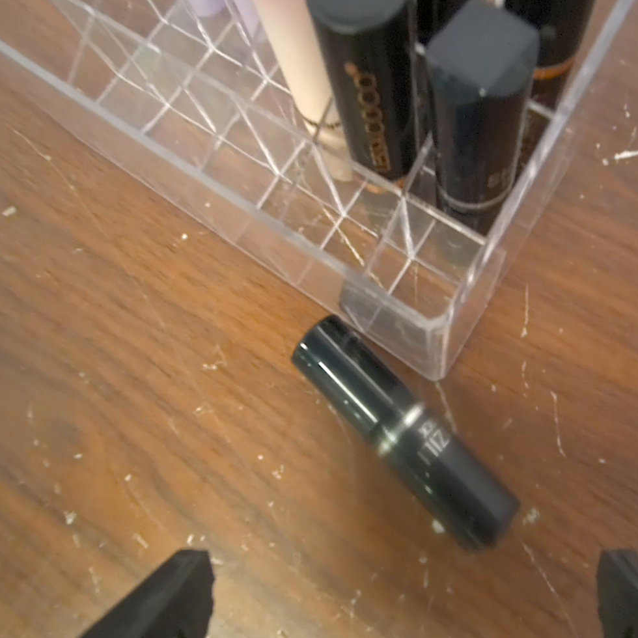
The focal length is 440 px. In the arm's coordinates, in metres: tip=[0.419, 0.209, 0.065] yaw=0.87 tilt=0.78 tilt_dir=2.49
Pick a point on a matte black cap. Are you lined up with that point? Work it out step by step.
Matte black cap: pixel (439, 470)
Where the gripper would land if lowered straight down: (392, 540)
Error right in the picture ≈ 0.014 m
Error up in the picture ≈ 0.020 m
Picture right, in the arm's axes = (cos(yaw), sin(yaw)) = (cos(0.87), sin(0.87)) = (0.645, 0.764)
Picture up, in the arm's axes = (-sin(yaw), cos(yaw)) = (-0.764, 0.645)
Move = error right × picture right + error up × picture up = 0.014 × (0.645, 0.764) + 0.020 × (-0.764, 0.645) = (-0.006, 0.024) m
Target = tip + move = (0.419, 0.209) + (-0.006, 0.024) = (0.413, 0.233) m
Length of the move = √((-0.006)² + 0.024²) = 0.025 m
Lined up (within 0.02 m)? 0.025 ≥ 0.02, so no
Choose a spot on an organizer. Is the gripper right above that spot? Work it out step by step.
Organizer: pixel (71, 8)
Where the gripper would land if lowered straight down: (392, 540)
Error right in the picture ≈ -0.154 m
Error up in the picture ≈ 0.217 m
Picture right, in the arm's axes = (cos(yaw), sin(yaw)) = (cos(0.87), sin(0.87)) = (0.645, 0.764)
Picture up, in the arm's axes = (-sin(yaw), cos(yaw)) = (-0.764, 0.645)
Move = error right × picture right + error up × picture up = -0.154 × (0.645, 0.764) + 0.217 × (-0.764, 0.645) = (-0.265, 0.022) m
Target = tip + move = (0.419, 0.209) + (-0.265, 0.022) = (0.154, 0.231) m
Length of the move = √((-0.265)² + 0.022²) = 0.266 m
Lined up (within 0.02 m)? 0.266 ≥ 0.02, so no
